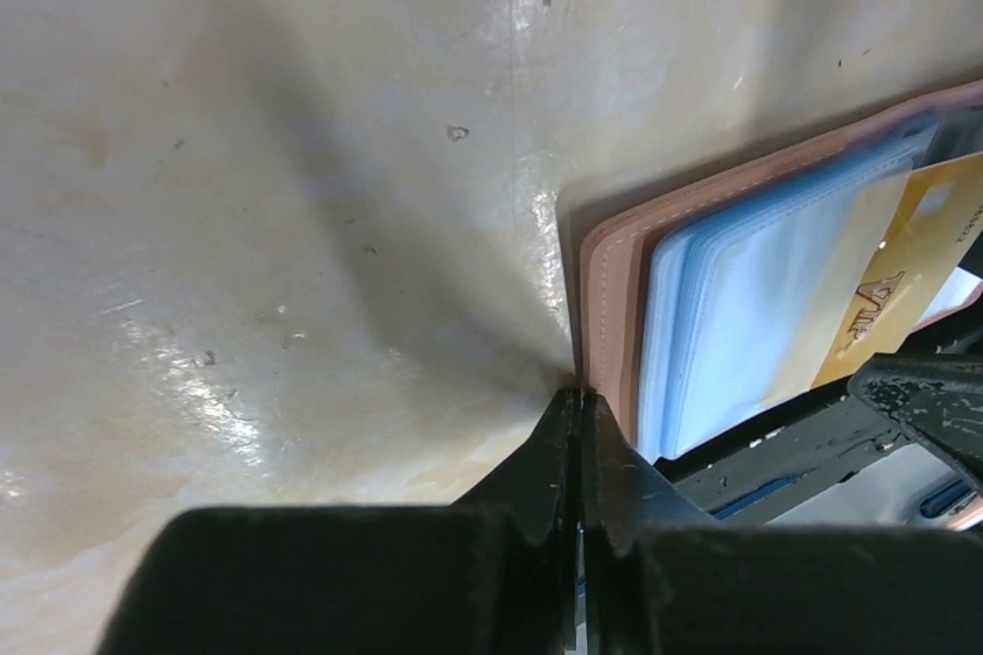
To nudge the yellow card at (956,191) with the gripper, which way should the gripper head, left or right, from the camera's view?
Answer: Right
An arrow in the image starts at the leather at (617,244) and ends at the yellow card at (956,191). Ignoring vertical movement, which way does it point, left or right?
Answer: Right
